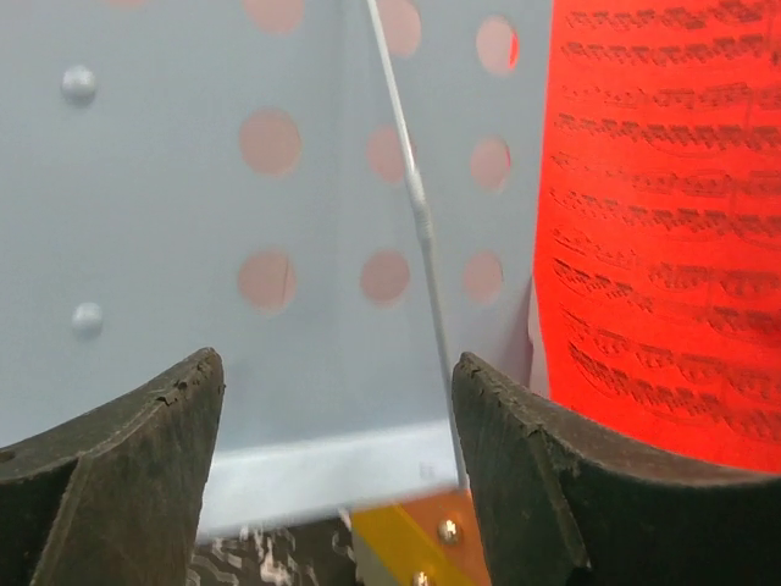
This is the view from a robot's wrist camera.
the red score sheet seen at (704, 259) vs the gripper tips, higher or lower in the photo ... higher
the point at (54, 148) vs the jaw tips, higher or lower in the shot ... higher
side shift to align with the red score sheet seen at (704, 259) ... right by 18.9 cm
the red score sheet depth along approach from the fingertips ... 10.6 cm
